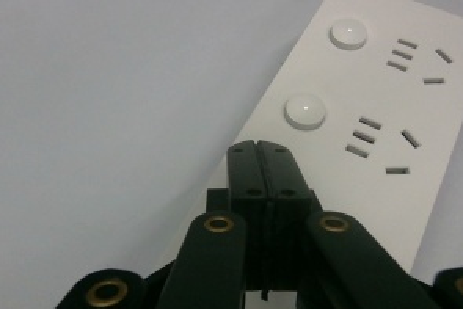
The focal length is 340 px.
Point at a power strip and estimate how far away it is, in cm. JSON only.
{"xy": [363, 105], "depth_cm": 12.1}
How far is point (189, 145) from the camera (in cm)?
15.2
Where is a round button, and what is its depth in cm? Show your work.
Position in the image: (346, 32)
Endpoints: (330, 34), (366, 34)
Size in the image = 366 - 330 = 36 px
True size: about 1.4 cm
Distance from the camera = focal length * true size / size in the image = 340 * 1.4 / 36 = 13.2 cm
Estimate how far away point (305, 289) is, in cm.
7.7
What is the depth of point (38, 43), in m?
0.180
